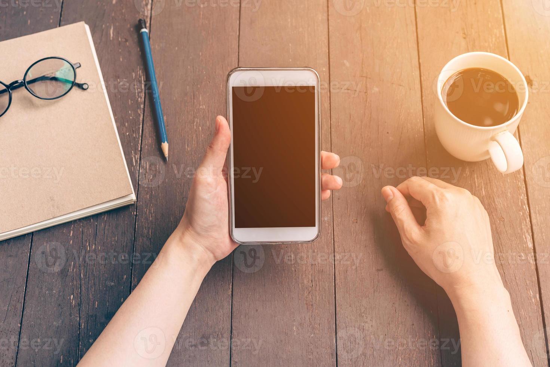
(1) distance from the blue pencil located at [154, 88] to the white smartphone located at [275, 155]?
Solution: 156 mm
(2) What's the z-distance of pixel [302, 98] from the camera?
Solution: 417 mm
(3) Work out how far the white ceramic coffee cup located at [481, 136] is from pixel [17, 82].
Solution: 436 mm
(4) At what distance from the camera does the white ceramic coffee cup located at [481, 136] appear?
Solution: 395 mm
